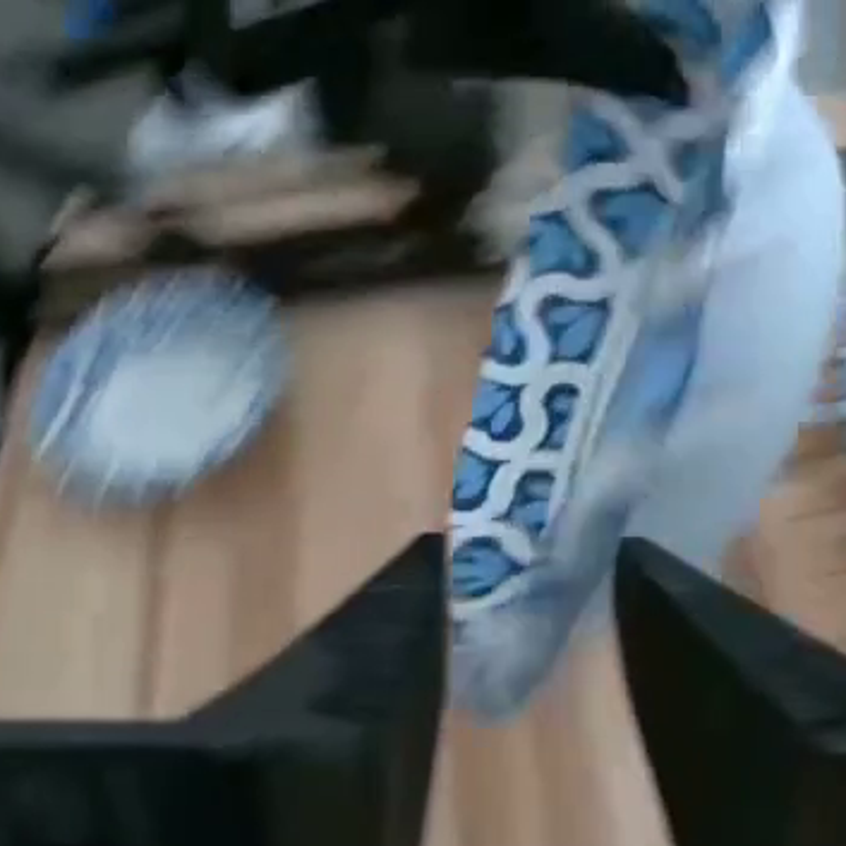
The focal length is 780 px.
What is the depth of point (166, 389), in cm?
57.4
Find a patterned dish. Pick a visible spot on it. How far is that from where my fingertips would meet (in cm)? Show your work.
Where the fingertips would meet: pixel (538, 568), depth ≈ 10.9 cm
Patterned dish: pixel (161, 375), depth ≈ 58.0 cm
Forward = object depth - fingertip depth = 58.0 - 10.9 = 47.1 cm
Right of the fingertips ≈ -23.5 cm
Down from the fingertips ≈ -6.4 cm
Straight-line distance = √(forward² + right² + down²) = √(47.1² + (-23.5)² + (-6.4)²) = 53.0 cm
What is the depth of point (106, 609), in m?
0.492
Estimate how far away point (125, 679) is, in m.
0.468
